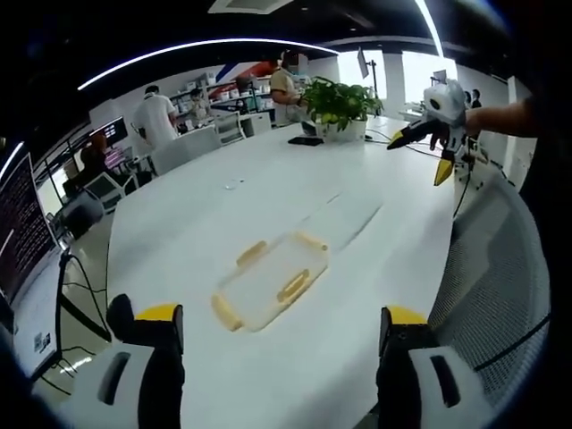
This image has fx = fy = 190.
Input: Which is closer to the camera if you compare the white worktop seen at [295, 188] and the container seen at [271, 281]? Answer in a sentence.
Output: Comparing how far the white worktop seen at [295, 188] and the container seen at [271, 281] are from the camera, the nearer is the container.
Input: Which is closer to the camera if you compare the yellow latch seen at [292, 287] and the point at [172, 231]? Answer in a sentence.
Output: Comparing how far the yellow latch seen at [292, 287] and the point at [172, 231] are from the camera, the nearer is the yellow latch seen at [292, 287].
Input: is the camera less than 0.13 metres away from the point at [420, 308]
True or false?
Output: False
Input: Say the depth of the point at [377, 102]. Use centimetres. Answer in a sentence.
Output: The z-distance from the camera to the point at [377, 102] is 67.2 centimetres.
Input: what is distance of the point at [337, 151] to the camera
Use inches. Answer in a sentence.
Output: The depth of the point at [337, 151] is 28.0 inches.
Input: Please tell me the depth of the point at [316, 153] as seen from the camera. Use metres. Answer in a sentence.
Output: The point at [316, 153] appears at a camera distance of 0.720 metres.
